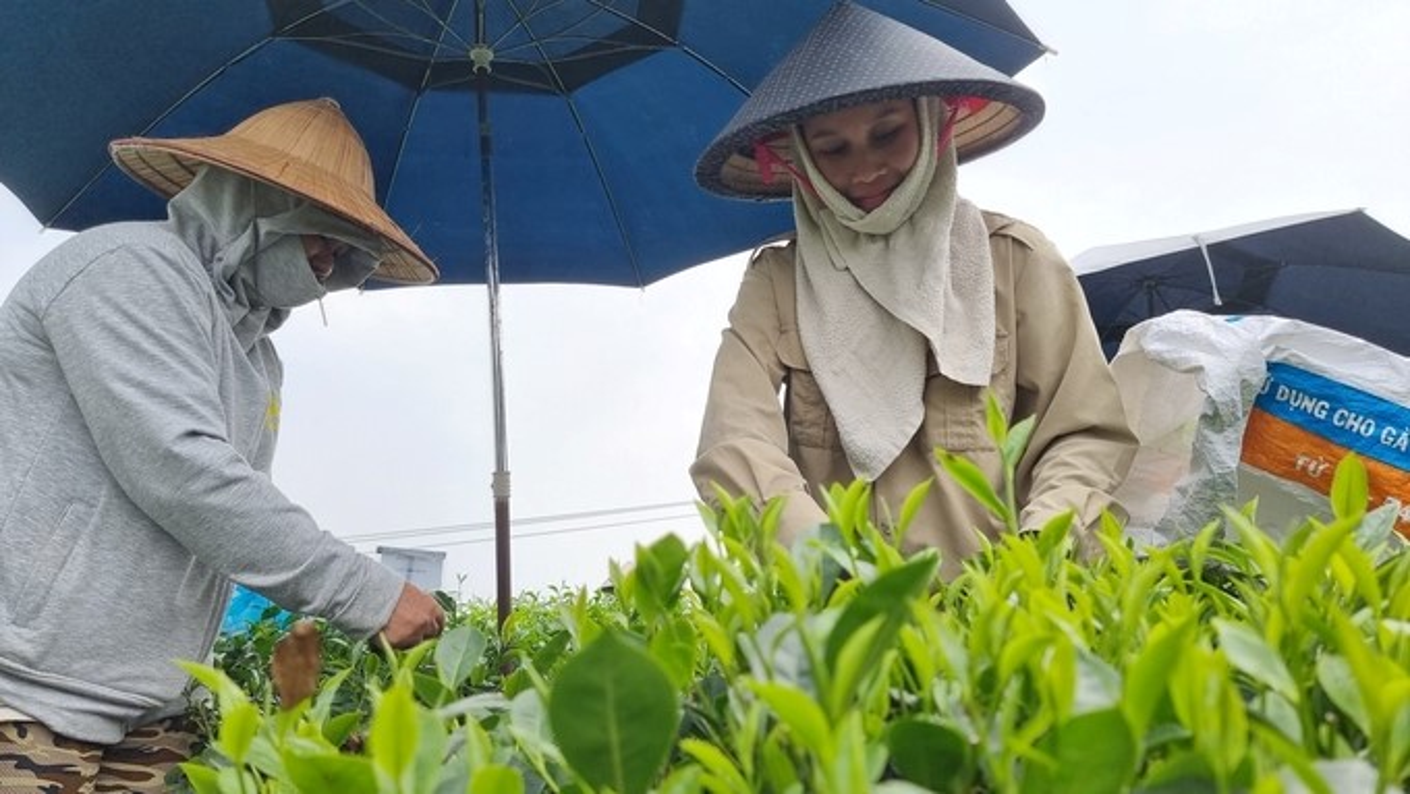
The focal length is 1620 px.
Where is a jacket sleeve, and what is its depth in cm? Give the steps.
Position in the image: (189, 442)
Endpoints: (77, 280), (351, 633)
Span in the image = sqrt((351 - 77)**2 + (633 - 280)**2) = 447 px
True span ~ 50.5 cm
Depth = focal length * true span / span in the image = 1620 * 50.5 / 447 = 183.0 cm
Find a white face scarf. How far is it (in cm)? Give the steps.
Position in the image: (892, 297)
Endpoints: (871, 479), (917, 102)
Span in the image = sqrt((917 - 871)**2 + (479 - 102)**2) = 380 px
True span ~ 43.9 cm
Depth = focal length * true span / span in the image = 1620 * 43.9 / 380 = 187.2 cm
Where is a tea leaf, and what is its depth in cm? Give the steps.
Position in the image: (884, 604)
Endpoints: (826, 656), (938, 556)
Span in the image = sqrt((938 - 826)**2 + (656 - 556)**2) = 150 px
True span ~ 8.4 cm
Depth = focal length * true span / span in the image = 1620 * 8.4 / 150 = 90.7 cm
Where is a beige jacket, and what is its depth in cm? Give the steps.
Position in the image: (952, 409)
Endpoints: (708, 417), (1118, 401)
Span in the image = sqrt((1118 - 708)**2 + (417 - 401)**2) = 410 px
True span ~ 46.7 cm
Depth = focal length * true span / span in the image = 1620 * 46.7 / 410 = 184.5 cm
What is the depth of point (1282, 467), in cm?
228.7
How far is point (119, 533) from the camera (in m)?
1.851
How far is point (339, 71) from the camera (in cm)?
278.1
